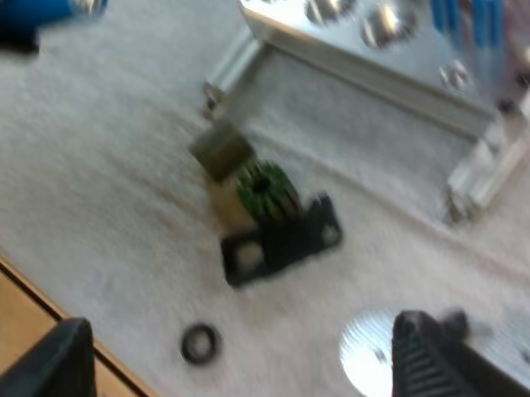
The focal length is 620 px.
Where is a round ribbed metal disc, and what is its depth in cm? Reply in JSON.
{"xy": [364, 345], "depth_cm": 40.0}
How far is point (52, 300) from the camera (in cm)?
53.9
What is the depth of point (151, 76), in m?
0.606
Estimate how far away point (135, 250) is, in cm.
52.7
